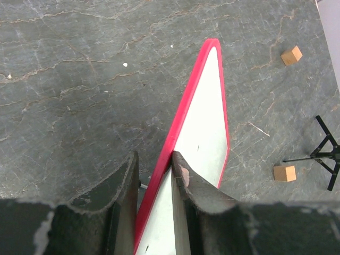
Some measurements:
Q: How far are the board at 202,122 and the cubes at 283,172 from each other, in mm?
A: 365
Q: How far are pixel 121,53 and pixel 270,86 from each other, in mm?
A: 348
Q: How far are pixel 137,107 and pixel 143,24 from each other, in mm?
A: 141
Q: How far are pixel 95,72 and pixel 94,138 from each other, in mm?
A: 97
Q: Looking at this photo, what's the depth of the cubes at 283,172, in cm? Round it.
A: 48
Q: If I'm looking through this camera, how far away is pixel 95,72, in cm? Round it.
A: 33
